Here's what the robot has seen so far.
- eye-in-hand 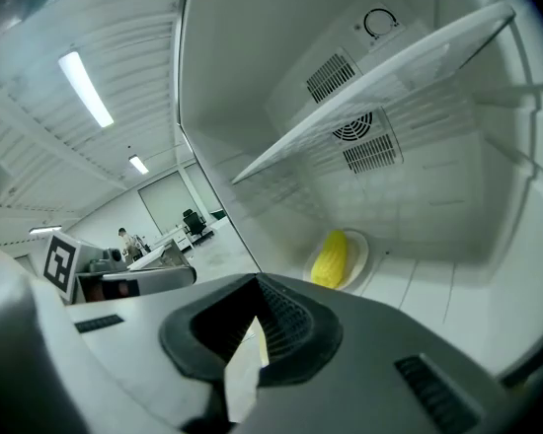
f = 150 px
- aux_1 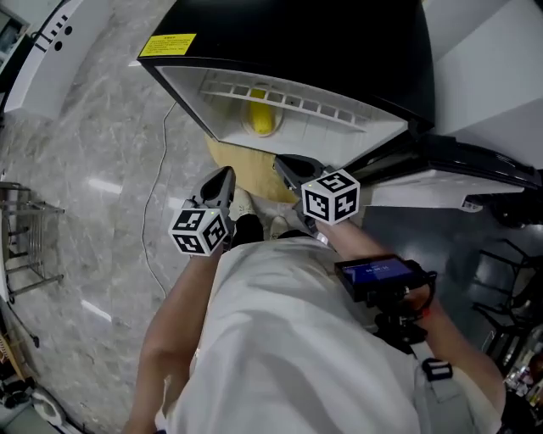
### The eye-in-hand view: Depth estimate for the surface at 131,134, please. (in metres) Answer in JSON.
{"estimate_m": 1.87}

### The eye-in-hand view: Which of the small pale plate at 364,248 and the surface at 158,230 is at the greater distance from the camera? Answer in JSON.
{"estimate": "surface at 158,230"}

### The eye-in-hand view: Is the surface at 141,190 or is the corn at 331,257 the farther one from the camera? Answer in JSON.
{"estimate": "surface at 141,190"}

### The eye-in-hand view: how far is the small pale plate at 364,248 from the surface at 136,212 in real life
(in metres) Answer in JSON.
{"estimate_m": 5.63}

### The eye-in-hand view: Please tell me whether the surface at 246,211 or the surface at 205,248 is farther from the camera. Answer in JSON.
{"estimate": "surface at 205,248"}

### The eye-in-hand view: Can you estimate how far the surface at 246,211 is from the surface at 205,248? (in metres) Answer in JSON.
{"estimate_m": 4.05}

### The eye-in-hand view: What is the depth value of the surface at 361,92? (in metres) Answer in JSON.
{"estimate_m": 0.06}

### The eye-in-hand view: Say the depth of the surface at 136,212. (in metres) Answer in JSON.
{"estimate_m": 3.67}

